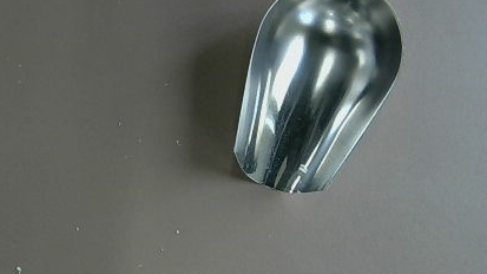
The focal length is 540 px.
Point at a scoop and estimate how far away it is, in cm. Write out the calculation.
Location: (327, 50)
Endpoints: (274, 4), (400, 33)
Size in pixels = sqrt((400 - 274)^2 + (33 - 4)^2) = 129 px
Real size ≈ 8.6 cm
Distance from the camera = focal length * real size / size in pixels = 540 * 8.6 / 129 = 36.0 cm
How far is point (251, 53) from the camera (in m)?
0.40
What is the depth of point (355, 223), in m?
0.40
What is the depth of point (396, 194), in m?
0.40
